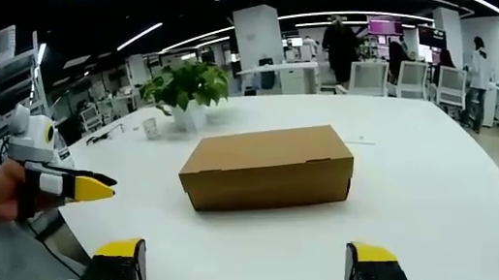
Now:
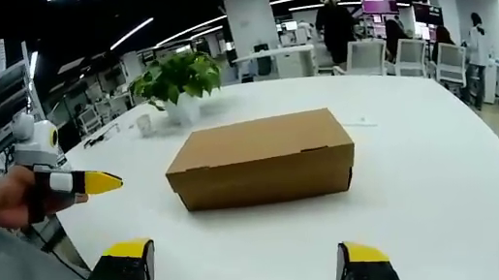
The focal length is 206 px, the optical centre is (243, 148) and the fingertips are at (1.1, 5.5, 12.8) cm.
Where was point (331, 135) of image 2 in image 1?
[333, 149]
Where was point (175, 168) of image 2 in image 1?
[188, 168]
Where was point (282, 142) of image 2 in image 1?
[288, 153]
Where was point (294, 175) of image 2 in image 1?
[297, 183]
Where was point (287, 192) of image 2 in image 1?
[290, 198]
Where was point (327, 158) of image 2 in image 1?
[328, 169]
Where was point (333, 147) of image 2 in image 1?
[335, 160]
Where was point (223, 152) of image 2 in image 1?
[232, 158]
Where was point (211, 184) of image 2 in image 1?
[220, 187]
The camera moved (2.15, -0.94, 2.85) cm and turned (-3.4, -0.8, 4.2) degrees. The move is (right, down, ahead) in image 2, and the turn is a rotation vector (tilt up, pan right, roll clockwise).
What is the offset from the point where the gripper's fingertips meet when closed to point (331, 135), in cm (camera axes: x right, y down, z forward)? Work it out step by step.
Match in image 1: (333, 149)
Lens distortion: small
Corrected for the turn = (333, 149) rotated by (3.4, 0.8, -4.2) degrees = (336, 130)
Shift in x = 336 − 331 = 5 px, too small to triangulate
Estimated depth ≈ 29.3 cm
Right of the camera ≈ 13.3 cm
Down from the camera ≈ -2.1 cm
Offset = (right, down, depth) − fingertips = (13.3, -2.1, 29.3) − (1.1, 5.5, 12.8) = (12.2, -7.6, 16.5) cm
Between the fingers? no
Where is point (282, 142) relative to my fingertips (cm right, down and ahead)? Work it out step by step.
Match in image 1: (288, 153)
Lens distortion: small
Corrected for the turn = (288, 153) rotated by (3.4, 0.8, -4.2) degrees = (291, 137)
Shift in x = 291 − 282 = 9 px, too small to triangulate
Estimated depth ≈ 31.0 cm
Right of the camera = (x − centre x) × depth ÷ focal length = (282 − 243) × 31.0 ÷ 206 = 5.9 cm
Down from the camera = (y − centre y) × depth ÷ focal length = (142 − 148) × 31.0 ÷ 206 = -0.9 cm
Offset = (right, down, depth) − fingertips = (5.9, -0.9, 31.0) − (1.1, 5.5, 12.8) = (4.8, -6.4, 18.2) cm
Between the fingers? no
